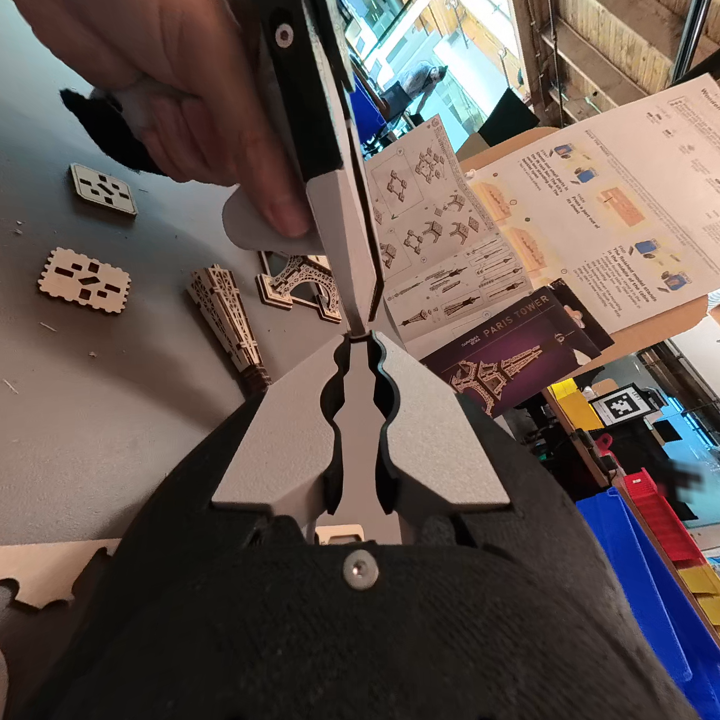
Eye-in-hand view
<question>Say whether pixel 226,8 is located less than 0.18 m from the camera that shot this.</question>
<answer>yes</answer>
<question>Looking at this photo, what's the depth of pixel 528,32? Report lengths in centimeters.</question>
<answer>Close to 482.7 cm.</answer>
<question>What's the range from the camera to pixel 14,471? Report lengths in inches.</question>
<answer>The camera is 3.6 in from pixel 14,471.</answer>
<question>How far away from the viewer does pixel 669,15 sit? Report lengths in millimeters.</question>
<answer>Looks like 3233 mm.</answer>
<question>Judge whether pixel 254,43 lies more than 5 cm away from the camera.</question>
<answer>yes</answer>
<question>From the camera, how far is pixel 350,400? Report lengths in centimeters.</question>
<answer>It's 23.7 cm away.</answer>
